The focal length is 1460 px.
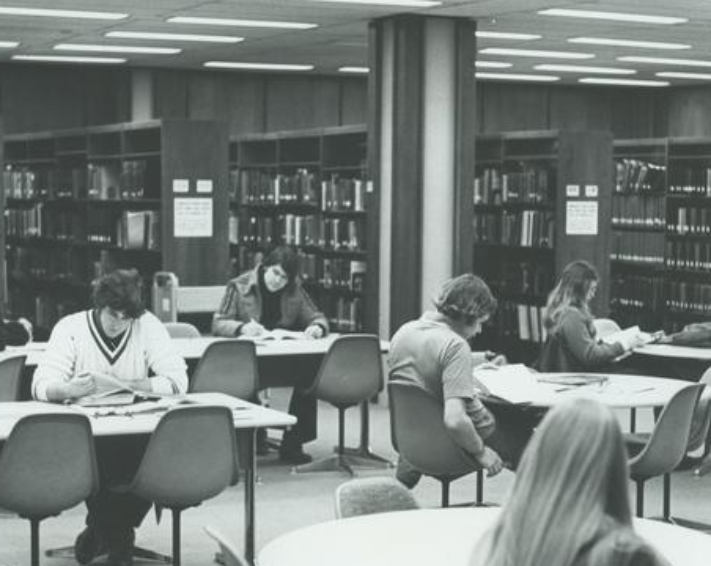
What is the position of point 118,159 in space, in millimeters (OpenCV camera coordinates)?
(-2048, -1068, 12563)

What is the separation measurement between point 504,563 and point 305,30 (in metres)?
9.41

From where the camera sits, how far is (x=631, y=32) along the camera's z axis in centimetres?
1197

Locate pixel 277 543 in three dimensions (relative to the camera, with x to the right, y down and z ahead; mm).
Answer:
(-206, 688, 3834)

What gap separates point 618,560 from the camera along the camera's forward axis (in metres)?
2.71

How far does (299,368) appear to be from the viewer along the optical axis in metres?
8.50

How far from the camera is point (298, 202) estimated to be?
12798mm

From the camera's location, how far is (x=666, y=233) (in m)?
12.2

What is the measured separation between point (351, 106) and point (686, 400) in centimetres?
1073

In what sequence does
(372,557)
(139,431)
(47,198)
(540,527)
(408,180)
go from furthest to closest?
(47,198) > (408,180) > (139,431) > (372,557) > (540,527)

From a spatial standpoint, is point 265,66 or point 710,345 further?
point 265,66

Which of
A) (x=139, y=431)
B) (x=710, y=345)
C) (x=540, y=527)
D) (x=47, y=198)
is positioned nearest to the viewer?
(x=540, y=527)

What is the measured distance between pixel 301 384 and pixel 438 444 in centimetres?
229

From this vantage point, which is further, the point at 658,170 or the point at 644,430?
the point at 658,170

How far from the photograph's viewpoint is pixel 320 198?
490 inches

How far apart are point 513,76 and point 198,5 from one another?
667 cm

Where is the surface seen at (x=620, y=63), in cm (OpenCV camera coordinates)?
(267, -221, 1472)

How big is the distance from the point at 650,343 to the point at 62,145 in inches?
283

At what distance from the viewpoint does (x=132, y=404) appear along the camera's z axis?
238 inches

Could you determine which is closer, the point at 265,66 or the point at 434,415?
the point at 434,415

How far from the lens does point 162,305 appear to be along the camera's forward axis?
1006 cm

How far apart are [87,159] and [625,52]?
5.08 metres

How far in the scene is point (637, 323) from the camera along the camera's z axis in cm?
1253
